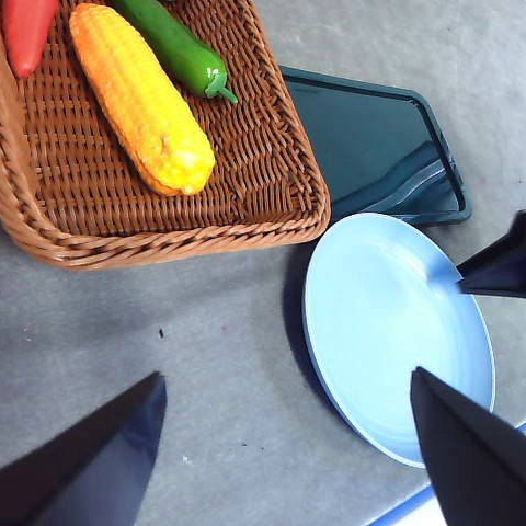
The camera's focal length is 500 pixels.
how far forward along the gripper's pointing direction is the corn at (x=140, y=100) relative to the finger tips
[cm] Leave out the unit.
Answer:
20.2
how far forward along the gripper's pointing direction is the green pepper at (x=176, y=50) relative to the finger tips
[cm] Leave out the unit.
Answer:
27.2
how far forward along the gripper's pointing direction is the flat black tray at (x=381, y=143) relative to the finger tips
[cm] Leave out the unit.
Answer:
41.8
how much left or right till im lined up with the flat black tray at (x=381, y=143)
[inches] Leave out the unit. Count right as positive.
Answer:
3.7
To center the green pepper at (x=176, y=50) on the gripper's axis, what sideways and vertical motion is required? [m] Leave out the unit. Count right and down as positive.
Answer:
[-0.079, -0.088]
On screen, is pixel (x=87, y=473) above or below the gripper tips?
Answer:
below
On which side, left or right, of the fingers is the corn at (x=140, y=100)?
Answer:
left
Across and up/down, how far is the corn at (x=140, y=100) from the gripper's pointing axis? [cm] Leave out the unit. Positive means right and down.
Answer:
[-8.8, -5.8]
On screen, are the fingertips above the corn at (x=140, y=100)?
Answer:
no
